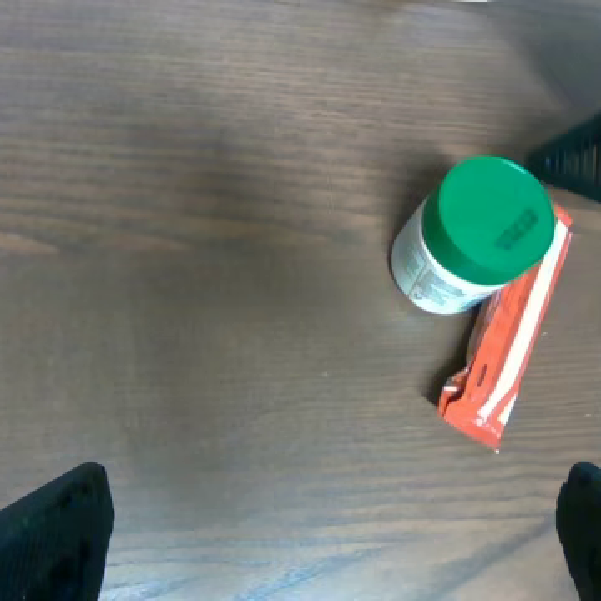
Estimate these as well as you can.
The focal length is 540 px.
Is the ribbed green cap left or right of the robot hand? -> Right
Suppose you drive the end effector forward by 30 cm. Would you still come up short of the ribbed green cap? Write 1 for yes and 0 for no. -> 0
